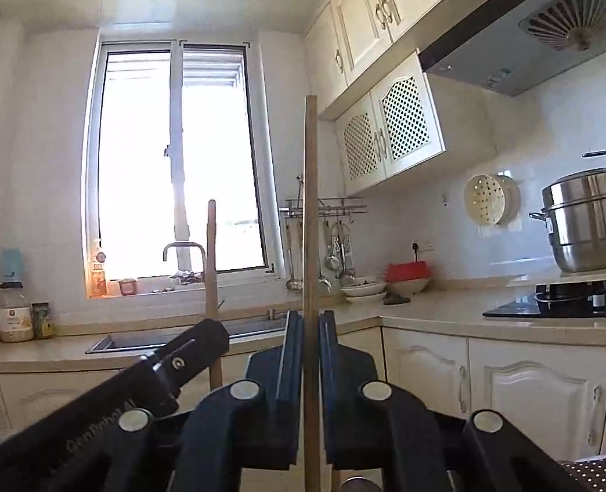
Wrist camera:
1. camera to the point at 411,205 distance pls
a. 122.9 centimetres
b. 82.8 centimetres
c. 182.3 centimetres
c
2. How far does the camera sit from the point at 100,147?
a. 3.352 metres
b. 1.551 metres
b
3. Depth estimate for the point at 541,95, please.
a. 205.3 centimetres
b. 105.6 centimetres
b
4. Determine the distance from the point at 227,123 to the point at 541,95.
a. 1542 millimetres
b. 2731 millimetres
a
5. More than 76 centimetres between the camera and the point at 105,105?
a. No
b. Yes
b
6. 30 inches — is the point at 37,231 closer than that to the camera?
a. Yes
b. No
b
